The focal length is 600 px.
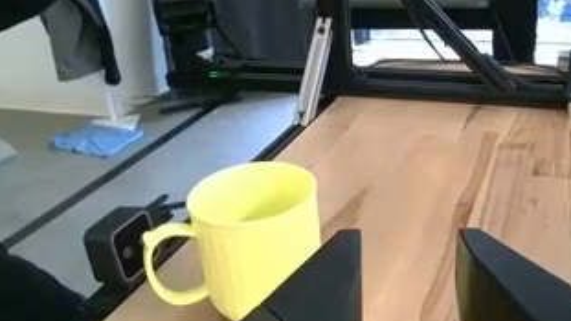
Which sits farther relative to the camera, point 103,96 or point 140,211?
point 103,96

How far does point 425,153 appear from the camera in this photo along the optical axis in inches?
24.78

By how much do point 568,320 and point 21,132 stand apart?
11.073 feet

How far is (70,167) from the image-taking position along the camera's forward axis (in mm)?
2701

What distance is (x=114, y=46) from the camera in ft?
9.702

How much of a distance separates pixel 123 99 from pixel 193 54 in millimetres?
2365

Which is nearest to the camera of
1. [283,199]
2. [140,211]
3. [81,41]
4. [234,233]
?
[234,233]

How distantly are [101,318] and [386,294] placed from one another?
20.6 cm

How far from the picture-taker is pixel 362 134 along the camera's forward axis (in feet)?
2.280

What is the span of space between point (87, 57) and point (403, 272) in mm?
2677

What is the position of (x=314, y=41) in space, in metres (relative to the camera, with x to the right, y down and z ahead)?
(0.040, -0.154, 0.773)

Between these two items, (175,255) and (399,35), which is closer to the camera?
(175,255)

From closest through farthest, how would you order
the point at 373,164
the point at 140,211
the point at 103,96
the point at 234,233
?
the point at 234,233 → the point at 140,211 → the point at 373,164 → the point at 103,96

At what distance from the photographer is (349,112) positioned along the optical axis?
2.495 ft

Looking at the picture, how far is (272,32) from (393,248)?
2.781 meters

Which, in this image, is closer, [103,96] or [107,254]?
[107,254]

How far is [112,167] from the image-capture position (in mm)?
2668

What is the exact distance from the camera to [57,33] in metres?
2.754

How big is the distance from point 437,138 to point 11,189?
230.6cm

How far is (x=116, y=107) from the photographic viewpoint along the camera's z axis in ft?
10.206

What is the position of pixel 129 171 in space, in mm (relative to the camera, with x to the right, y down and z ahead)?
(-650, 46, 2640)

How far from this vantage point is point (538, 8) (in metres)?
0.995

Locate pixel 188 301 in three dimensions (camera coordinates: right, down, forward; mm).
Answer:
(-65, 97, 423)
